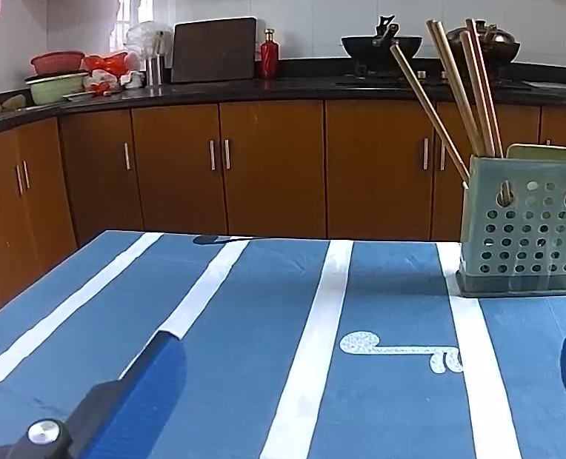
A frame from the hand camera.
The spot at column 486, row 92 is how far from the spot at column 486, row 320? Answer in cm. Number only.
20.2

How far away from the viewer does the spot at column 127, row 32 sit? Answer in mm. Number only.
2105

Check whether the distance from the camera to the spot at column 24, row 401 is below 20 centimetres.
no

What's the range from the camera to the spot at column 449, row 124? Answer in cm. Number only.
143.4

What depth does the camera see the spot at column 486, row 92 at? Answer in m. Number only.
0.325

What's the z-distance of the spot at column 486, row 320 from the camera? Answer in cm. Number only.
37.6

